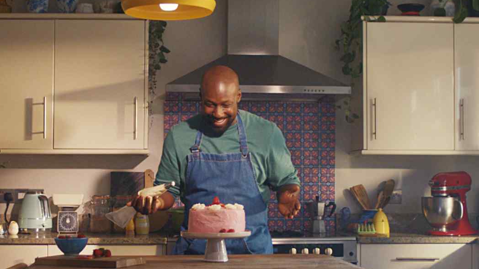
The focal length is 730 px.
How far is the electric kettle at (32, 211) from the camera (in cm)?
414.5
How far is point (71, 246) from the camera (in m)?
2.592
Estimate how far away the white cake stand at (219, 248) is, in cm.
250.2
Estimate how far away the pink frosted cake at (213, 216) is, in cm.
246.9
